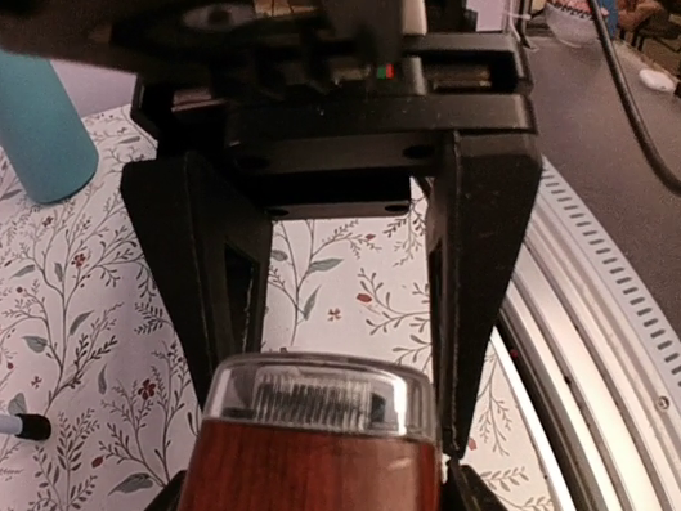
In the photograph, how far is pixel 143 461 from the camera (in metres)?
0.239

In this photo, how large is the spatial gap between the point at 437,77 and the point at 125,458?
0.909ft

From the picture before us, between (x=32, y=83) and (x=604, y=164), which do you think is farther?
(x=604, y=164)

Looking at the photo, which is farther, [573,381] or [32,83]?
[32,83]

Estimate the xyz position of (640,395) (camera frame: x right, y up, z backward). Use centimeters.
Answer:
(21.2, -9.6, -24.8)

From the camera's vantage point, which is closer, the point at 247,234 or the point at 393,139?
the point at 393,139

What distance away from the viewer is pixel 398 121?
9.1cm

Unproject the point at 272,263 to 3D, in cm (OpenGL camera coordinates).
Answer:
(-5.4, -0.6, -34.3)

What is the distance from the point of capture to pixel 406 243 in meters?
0.352

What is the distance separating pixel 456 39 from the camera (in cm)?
9.3

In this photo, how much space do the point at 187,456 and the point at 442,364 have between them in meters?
0.208

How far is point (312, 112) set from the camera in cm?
9.4

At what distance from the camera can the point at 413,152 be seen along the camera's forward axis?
0.102m

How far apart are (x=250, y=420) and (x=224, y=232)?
60mm

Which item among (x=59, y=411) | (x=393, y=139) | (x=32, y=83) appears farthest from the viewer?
(x=32, y=83)

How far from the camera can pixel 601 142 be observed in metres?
0.446

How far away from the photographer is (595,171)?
0.408 metres

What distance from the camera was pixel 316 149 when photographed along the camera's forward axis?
0.099 metres

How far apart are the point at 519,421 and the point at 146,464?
23.9 cm

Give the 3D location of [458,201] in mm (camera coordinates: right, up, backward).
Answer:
(25, 11, -90)

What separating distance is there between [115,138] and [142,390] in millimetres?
361

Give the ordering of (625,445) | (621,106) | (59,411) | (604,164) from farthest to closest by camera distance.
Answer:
1. (621,106)
2. (604,164)
3. (59,411)
4. (625,445)
